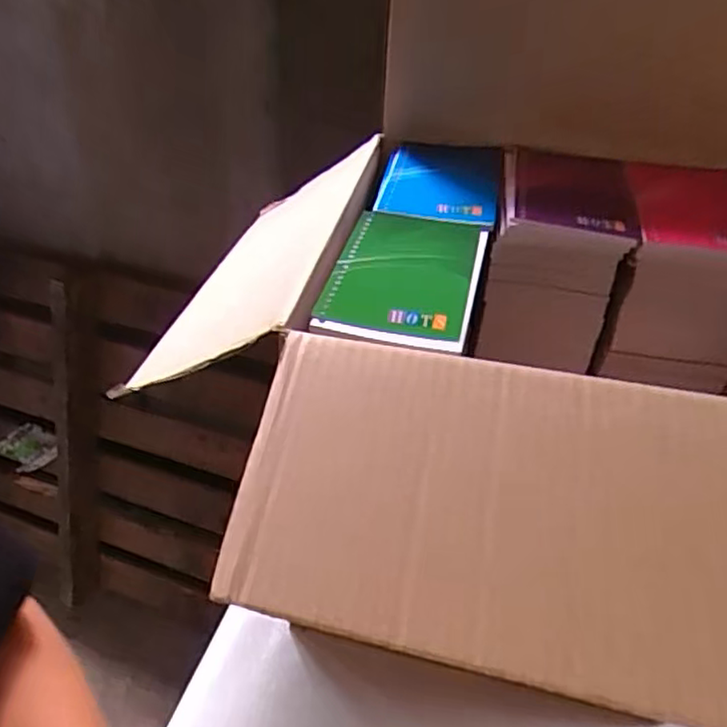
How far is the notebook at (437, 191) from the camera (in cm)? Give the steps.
Opposite edges: (383, 172), (499, 189)
Real span ~ 8.9 cm
Apparent span = sqrt((499 - 383)**2 + (189 - 172)**2) = 117 px
Focal length ~ 640 px
Depth = focal length * real span / apparent span = 640 * 8.9 / 117 = 48.7 cm
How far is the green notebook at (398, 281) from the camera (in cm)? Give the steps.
Opposite edges: (330, 272), (473, 297)
Real span ~ 8.7 cm
Apparent span = sqrt((473 - 330)**2 + (297 - 272)**2) = 145 px
Depth = focal length * real span / apparent span = 640 * 8.7 / 145 = 38.4 cm
